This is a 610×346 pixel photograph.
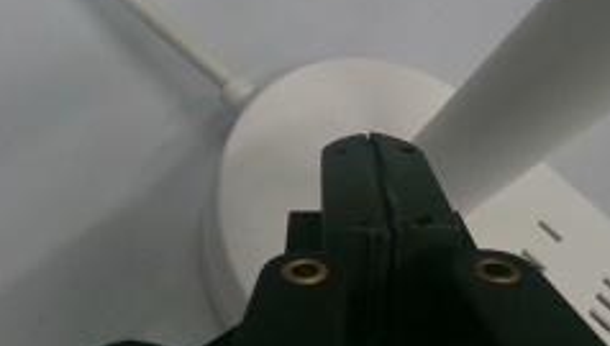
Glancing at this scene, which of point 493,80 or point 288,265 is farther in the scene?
point 493,80

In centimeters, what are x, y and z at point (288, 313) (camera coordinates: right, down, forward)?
(-0.2, 1.6, 6.4)

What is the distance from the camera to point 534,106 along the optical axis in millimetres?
95

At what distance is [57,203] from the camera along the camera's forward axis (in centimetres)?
15.3

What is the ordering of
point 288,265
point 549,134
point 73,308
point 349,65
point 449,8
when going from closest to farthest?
point 288,265
point 549,134
point 73,308
point 349,65
point 449,8

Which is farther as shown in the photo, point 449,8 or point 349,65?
point 449,8

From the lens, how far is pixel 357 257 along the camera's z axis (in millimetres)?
78

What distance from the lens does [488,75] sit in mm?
101

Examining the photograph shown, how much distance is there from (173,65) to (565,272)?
136 mm

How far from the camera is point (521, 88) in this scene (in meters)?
0.095

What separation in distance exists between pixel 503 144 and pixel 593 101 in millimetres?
19

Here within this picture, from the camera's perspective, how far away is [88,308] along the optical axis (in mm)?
144

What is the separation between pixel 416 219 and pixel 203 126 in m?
0.112

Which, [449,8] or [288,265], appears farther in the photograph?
[449,8]

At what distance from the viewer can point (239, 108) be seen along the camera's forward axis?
0.537 feet

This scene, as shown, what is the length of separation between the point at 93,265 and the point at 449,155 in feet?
0.328

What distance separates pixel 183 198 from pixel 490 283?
0.367 ft

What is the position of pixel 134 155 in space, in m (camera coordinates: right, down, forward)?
(-0.050, -0.005, 0.166)

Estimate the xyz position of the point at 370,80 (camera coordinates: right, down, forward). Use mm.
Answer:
(20, -28, 166)

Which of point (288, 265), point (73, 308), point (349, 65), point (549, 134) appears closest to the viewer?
point (288, 265)

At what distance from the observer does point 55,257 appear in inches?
5.77

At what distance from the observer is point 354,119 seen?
158 mm

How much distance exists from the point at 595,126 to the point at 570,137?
153 millimetres
